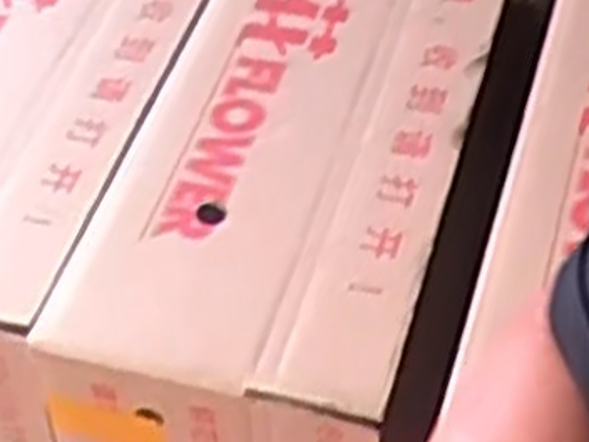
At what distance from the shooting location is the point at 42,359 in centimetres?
79.0

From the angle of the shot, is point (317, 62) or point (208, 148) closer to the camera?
point (208, 148)

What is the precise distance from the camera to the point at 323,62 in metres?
1.036

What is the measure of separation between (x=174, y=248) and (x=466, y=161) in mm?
222

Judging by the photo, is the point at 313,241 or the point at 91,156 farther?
the point at 91,156

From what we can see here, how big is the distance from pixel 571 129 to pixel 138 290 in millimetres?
348

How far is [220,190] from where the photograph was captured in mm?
891

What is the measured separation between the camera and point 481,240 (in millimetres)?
878

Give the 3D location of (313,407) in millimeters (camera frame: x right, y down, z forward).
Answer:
(11, 108, 757)

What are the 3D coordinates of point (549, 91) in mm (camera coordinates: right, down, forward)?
(195, -99, 993)

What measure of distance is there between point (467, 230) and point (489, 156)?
0.078m

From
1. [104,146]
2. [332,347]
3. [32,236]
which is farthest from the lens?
[104,146]

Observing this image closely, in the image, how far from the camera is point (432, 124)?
0.941m

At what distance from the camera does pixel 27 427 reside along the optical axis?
35.45 inches

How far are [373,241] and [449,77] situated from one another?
0.198m

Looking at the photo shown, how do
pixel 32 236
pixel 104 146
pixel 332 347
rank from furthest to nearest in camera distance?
pixel 104 146 > pixel 32 236 > pixel 332 347

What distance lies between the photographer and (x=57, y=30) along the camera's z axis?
1.115 m

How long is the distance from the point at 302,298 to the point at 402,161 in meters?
0.140

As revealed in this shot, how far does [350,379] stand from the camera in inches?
30.36

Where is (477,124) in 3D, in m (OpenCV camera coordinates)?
(0.135, -0.071, 0.959)

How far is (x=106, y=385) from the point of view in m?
0.798

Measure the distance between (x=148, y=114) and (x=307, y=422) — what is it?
1.091 ft
